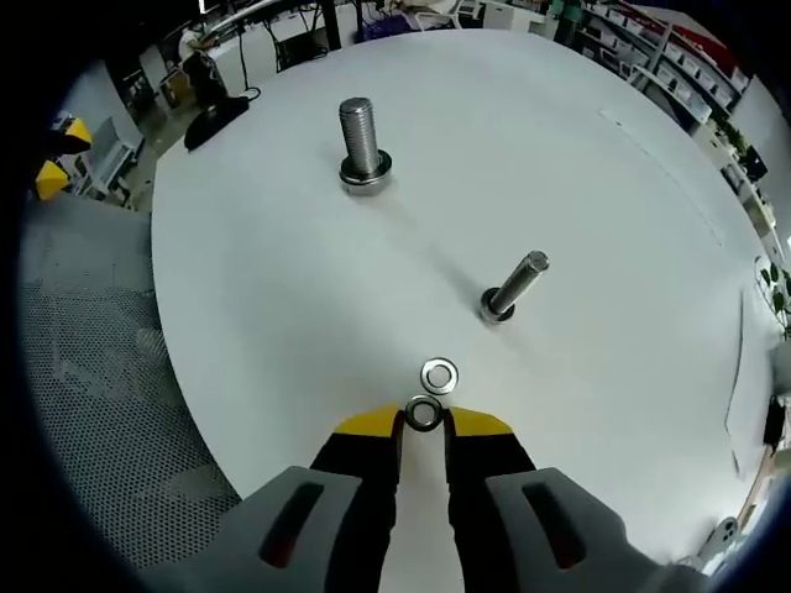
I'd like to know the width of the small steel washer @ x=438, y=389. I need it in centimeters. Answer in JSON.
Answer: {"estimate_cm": 1.9}
